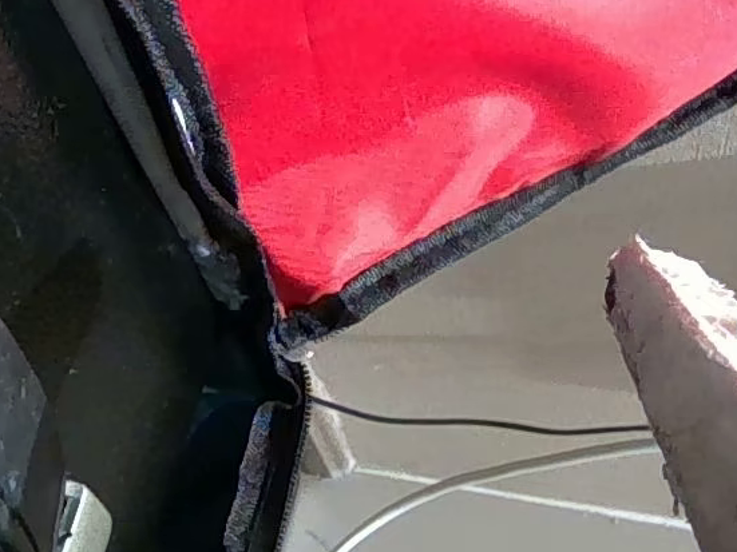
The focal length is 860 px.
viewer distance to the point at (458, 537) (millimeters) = 672
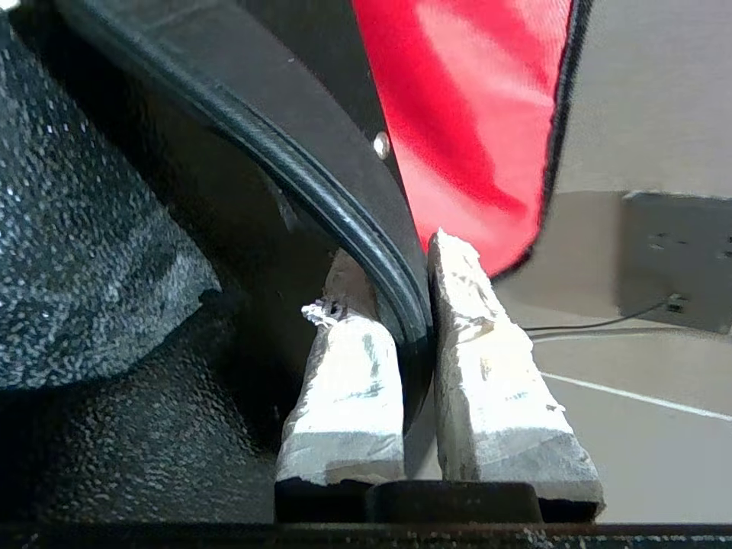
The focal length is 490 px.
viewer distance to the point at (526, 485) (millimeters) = 66
